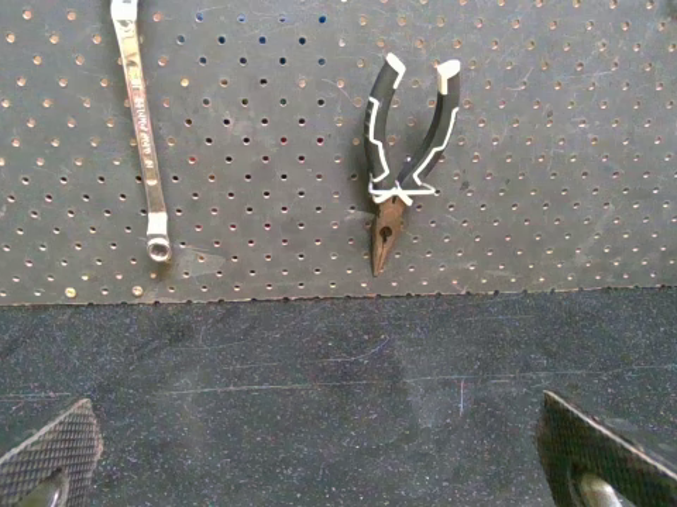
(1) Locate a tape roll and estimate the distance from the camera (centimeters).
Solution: I don't see the tape roll anywhere in the frame.
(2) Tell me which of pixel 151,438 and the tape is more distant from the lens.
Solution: I can't tell, because I don't see any tape.
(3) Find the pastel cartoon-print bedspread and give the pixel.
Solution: I'd need a view that shows the pastel cartoon-print bedspread, and this one doesn't.
